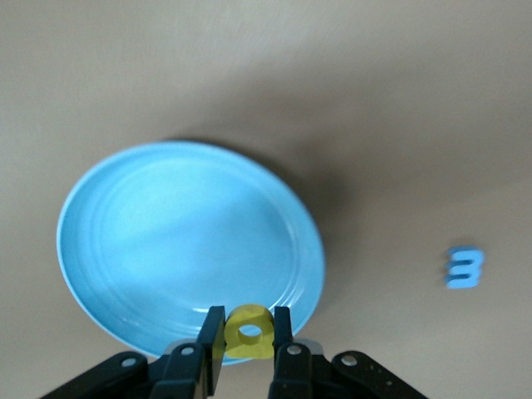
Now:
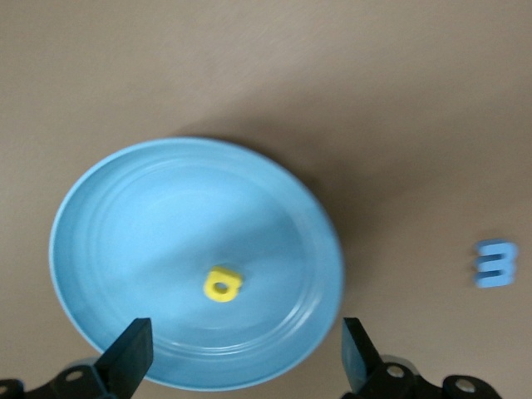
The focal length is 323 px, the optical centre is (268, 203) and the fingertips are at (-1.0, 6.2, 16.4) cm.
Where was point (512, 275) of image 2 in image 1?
[478, 278]
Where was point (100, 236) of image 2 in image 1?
[103, 226]
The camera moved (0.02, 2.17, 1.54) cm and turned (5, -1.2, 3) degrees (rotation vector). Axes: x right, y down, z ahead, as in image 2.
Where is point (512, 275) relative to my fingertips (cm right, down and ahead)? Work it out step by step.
Same point in image 1: (478, 278)
Lens distortion: small
With the camera's turn undone = (478, 278) rotated by (-5, 1.2, -3) degrees = (497, 298)
Disparity in y = 298 - 275 = 23 px
Pixels from centre = 298 - 203 = 95 px
Depth = (focal length × move down - pixels from centre × move ahead) / disparity = (323 × 2.17 - 95 × 1.54) / 23 = (700.91 - 146.3) / 23 = 554.61 / 23 = 24.1 cm
Right of the camera ≈ 18.4 cm
Down from the camera ≈ 5.5 cm
Offset = (right, down, depth) - fingertips = (18.4, 5.5, 24.1) - (-1.0, 6.2, 16.4) = (19.4, -0.7, 7.7) cm
Between the fingers? no
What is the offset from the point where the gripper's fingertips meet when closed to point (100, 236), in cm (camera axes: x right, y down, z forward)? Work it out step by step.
Same point in image 1: (103, 226)
Lens distortion: small
With the camera's turn undone = (103, 226) rotated by (-5, 1.2, -3) degrees = (112, 263)
Disparity in y = 263 - 236 = 27 px
Pixels from centre = 263 - 203 = 60 px
Depth = (focal length × move down - pixels from centre × move ahead) / disparity = (323 × 2.17 - 60 × 1.54) / 27 = (700.91 - 92.4) / 27 = 608.51 / 27 = 22.5 cm
Right of the camera = (x - centre x) × depth / focal length = (100 - 268) × 22.5 / 323 = -11.7 cm
Down from the camera = (y - centre y) × depth / focal length = (236 - 203) × 22.5 / 323 = 2.3 cm
Offset = (right, down, depth) - fingertips = (-11.7, 2.3, 22.5) - (-1.0, 6.2, 16.4) = (-10.7, -3.9, 6.1) cm
Between the fingers? no
